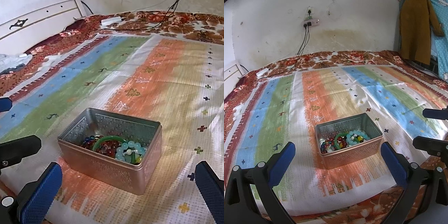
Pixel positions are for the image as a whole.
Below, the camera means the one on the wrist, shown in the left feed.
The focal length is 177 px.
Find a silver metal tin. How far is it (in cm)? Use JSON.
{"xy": [109, 174], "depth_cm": 23.7}
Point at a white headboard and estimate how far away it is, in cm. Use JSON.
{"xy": [17, 28], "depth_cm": 83.1}
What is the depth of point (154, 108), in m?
0.40
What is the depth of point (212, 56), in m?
0.61
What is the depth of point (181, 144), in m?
0.31
